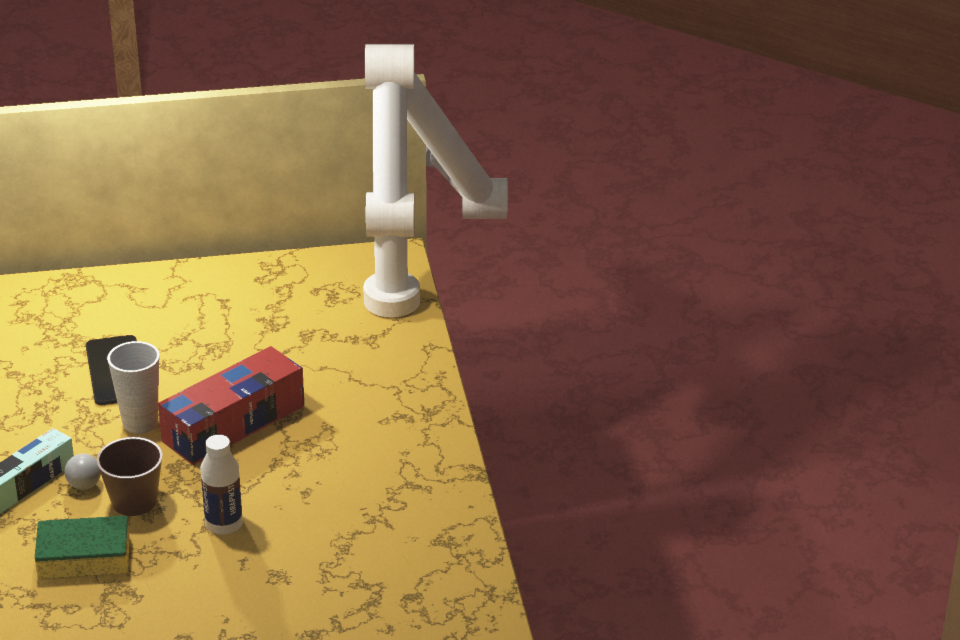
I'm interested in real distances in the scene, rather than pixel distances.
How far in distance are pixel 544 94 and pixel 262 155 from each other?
6.060 feet

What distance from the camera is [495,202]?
344.8cm

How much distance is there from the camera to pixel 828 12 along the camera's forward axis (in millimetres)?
5151

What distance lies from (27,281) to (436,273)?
1307 millimetres

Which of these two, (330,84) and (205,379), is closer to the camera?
(205,379)

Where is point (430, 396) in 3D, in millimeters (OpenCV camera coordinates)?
(-70, 108, 3160)

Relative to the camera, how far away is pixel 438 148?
3.334 metres

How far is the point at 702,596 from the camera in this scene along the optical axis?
3763 mm

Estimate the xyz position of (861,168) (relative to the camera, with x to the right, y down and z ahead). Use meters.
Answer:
(0.838, -0.333, 4.895)

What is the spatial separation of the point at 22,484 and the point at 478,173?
0.874 meters

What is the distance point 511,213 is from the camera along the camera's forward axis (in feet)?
15.539

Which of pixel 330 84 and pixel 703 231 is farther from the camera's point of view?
pixel 703 231

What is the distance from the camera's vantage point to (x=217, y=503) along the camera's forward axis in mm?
2884

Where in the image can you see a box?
[232, 403]

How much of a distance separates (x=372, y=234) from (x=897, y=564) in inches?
46.71

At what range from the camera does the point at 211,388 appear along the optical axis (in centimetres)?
305.8

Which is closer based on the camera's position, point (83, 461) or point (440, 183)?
point (83, 461)

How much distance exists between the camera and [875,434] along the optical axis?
4.127 meters
